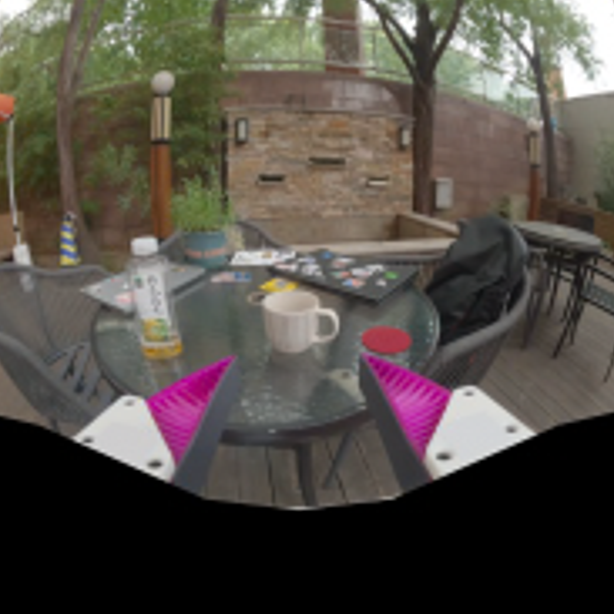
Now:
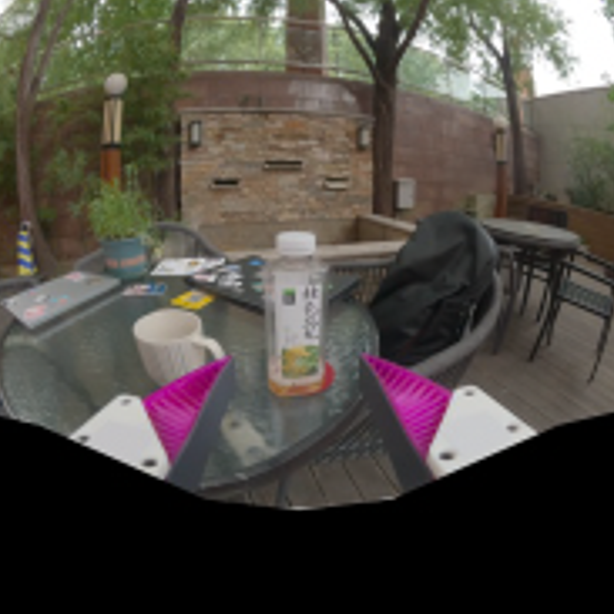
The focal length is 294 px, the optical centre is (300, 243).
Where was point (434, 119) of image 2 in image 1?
[471, 120]
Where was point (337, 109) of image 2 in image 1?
[377, 108]
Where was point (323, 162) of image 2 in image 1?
[366, 161]
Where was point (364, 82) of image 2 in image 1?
[402, 82]
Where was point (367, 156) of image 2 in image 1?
[407, 155]
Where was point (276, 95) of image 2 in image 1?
[319, 95]
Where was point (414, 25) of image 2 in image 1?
[451, 26]
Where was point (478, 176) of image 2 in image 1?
[513, 178]
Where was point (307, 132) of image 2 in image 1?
[350, 131]
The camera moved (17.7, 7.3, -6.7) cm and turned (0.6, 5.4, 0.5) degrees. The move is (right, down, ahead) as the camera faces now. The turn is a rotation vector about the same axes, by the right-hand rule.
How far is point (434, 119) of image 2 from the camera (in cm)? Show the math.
Match in image 1: (471, 120)
Lens distortion: too large to triangulate
Estimated depth ≈ 434.0 cm
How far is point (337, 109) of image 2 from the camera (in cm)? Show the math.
Match in image 1: (377, 108)
Lens distortion: too large to triangulate
Estimated depth ≈ 385.8 cm
